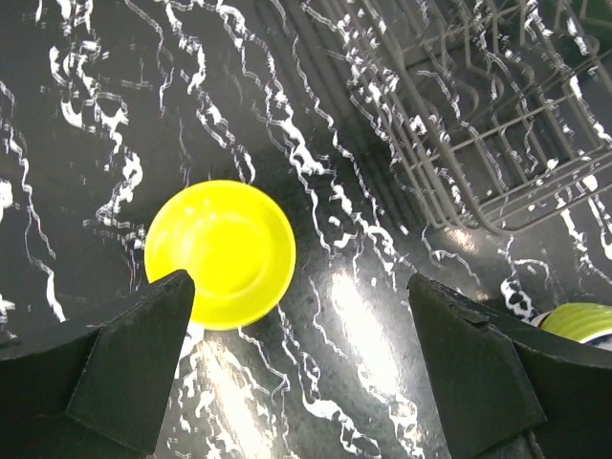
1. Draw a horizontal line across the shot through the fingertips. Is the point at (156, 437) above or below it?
The point at (156, 437) appears below the fingertips in the shot.
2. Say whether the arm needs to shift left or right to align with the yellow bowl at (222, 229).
Hmm, left.
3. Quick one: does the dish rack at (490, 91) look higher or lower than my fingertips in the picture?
In the picture, the dish rack at (490, 91) appears higher than the fingertips.
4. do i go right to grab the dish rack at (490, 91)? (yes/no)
yes
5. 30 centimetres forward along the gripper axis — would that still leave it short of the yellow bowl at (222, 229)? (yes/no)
no
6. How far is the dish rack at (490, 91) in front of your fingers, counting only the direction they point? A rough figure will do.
Around 12 inches forward.
